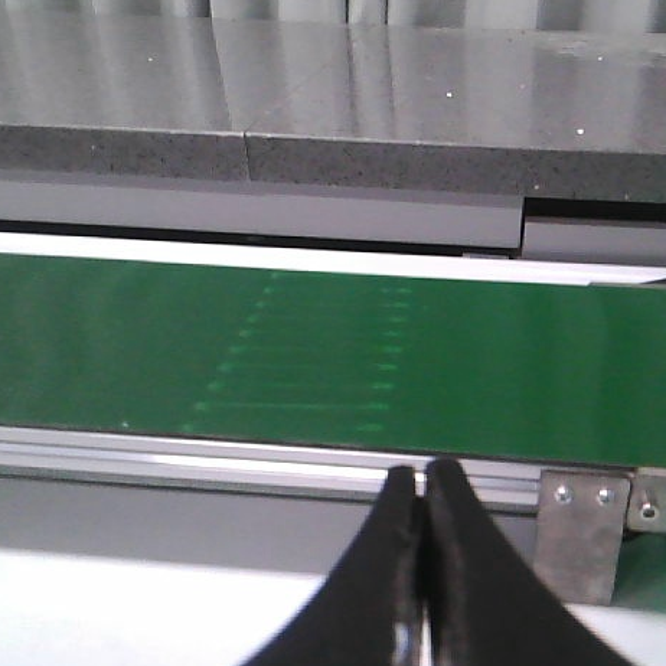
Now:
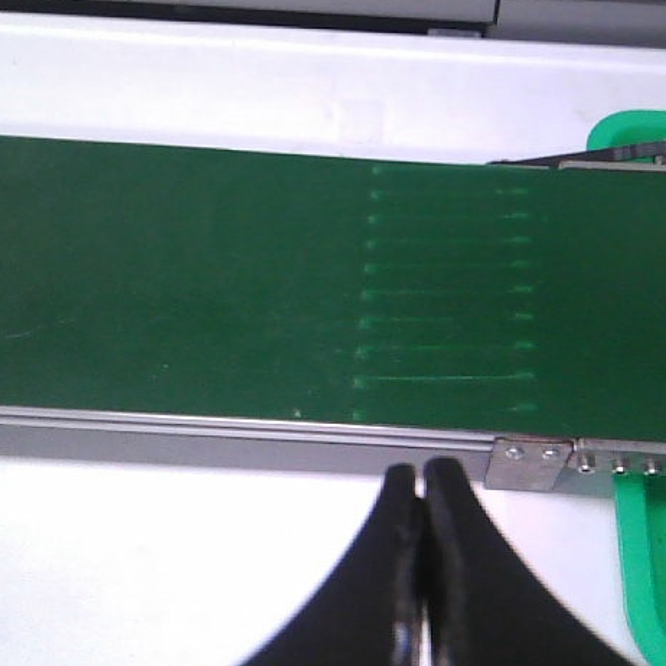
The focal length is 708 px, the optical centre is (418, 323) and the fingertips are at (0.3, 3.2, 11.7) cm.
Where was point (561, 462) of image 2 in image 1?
[620, 517]
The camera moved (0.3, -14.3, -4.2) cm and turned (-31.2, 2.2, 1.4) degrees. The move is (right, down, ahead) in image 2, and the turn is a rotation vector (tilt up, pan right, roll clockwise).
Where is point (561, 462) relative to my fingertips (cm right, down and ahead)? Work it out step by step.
In image 1: (620, 517)
Lens distortion: small
Without the rotation = (620, 517) rotated by (31.2, -2.2, -1.4) degrees = (591, 117)
Shift in y = 117 - 462 = -345 px
Pixels from centre = 117 - 323 = -206 px
Depth = (focal length * move down - pixels from centre * move ahead) / shift = (708 * (-14.3) - (-206) * (-4.2)) / (-345) = (-10124.4 - 865.2) / (-345) = -10989.6 / (-345) = 31.9 cm
Right of the camera = (x - centre x) * depth / focal length = (561 - 418) * 31.9 / 708 = 6.4 cm
Down from the camera = (y - centre y) * depth / focal length = (462 - 323) * 31.9 / 708 = 6.3 cm
From the fingertips = (right, down, depth) - fingertips = (6.4, 6.3, 31.9) - (0.3, 3.2, 11.7) = (6.1, 3.1, 20.2) cm
Would closing now pinch that exact spot? no
